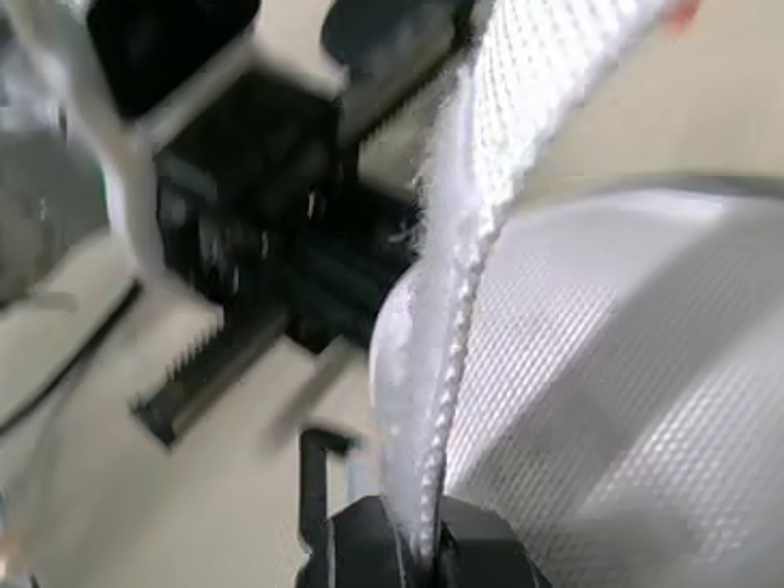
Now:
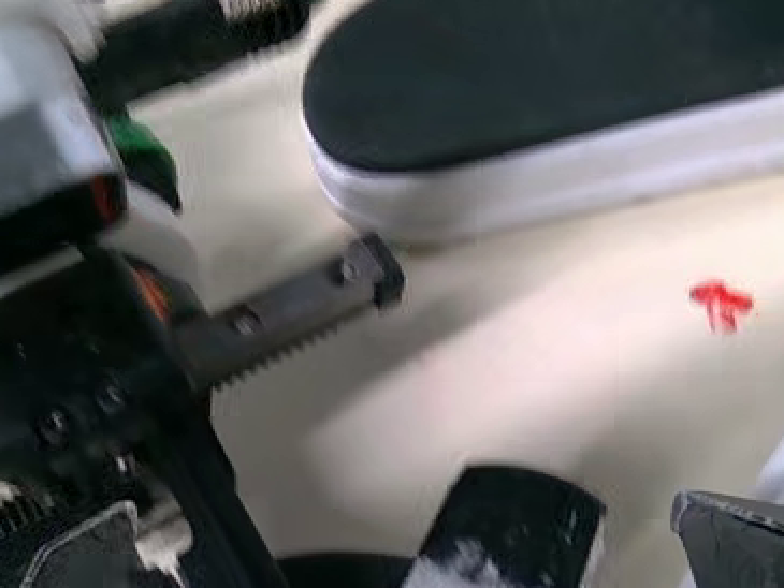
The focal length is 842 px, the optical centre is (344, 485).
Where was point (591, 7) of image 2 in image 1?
out of view
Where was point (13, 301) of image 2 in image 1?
[189, 122]
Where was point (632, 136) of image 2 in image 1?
out of view
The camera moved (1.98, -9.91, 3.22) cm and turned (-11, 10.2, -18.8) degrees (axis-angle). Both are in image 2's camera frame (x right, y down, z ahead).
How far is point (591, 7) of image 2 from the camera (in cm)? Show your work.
Same point in image 1: out of view, so can't triangulate
Depth ~ 20.0 cm
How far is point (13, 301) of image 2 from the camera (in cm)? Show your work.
Same point in image 1: (189, 122)
Lens distortion: small
With the camera's turn undone = (189, 122) rotated by (11, -10.2, 18.8) degrees = (179, -172)
Disparity in y = -172 - 301 = -473 px
Pixels from centre = -172 - 485 = -657 px
Depth = (focal length * move down - pixels from centre * move ahead) / disparity = (842 * (-9.91) - (-657) * 3.22) / (-473) = (-8344.22 - (-2115.54)) / (-473) = -6228.68 / (-473) = 13.2 cm
